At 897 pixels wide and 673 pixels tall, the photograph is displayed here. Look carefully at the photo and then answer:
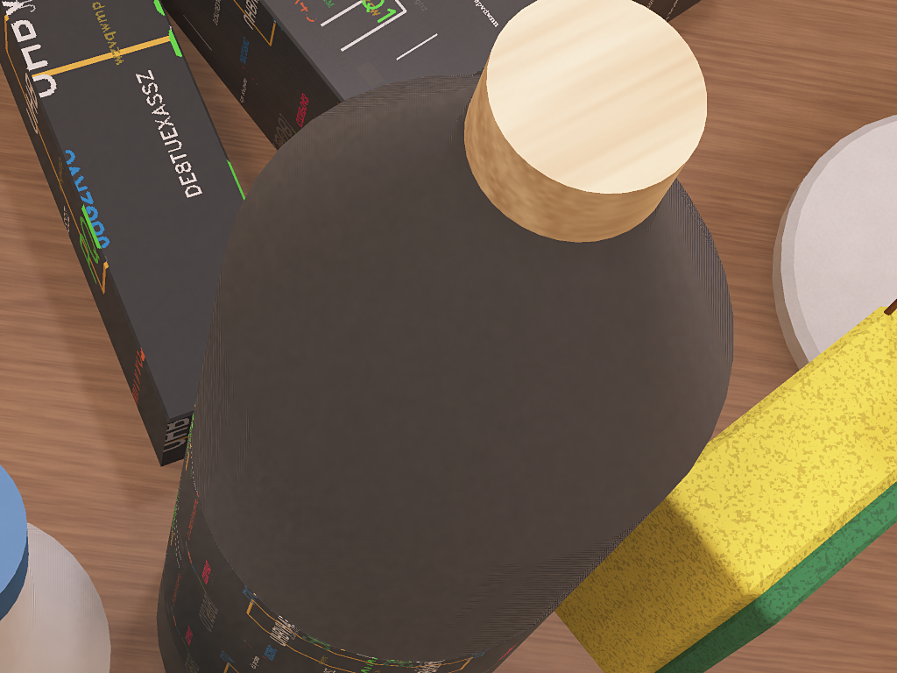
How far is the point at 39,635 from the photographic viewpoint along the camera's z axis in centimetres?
36.2

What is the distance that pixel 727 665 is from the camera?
56.6 centimetres

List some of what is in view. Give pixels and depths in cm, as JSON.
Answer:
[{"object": "bottle", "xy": [451, 358], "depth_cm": 29.4}]

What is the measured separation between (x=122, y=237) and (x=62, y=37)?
0.204ft

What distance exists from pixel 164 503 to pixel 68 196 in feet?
0.29

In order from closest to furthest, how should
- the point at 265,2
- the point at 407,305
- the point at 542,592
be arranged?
1. the point at 407,305
2. the point at 542,592
3. the point at 265,2

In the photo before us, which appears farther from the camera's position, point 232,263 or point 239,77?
point 239,77

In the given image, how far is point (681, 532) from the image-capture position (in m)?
0.39

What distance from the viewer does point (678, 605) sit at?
1.362ft

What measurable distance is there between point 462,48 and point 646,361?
0.26 m

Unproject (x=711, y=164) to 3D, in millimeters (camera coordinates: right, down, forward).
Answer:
(82, -54, 623)

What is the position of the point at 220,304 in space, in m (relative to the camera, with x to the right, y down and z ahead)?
(-0.037, -0.005, 0.328)

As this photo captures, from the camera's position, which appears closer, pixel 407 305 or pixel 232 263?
pixel 407 305

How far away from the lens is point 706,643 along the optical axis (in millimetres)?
415

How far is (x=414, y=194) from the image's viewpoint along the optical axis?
290mm

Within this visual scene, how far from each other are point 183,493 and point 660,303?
15.7 centimetres

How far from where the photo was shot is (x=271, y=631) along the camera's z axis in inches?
15.88

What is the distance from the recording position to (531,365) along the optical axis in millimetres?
293
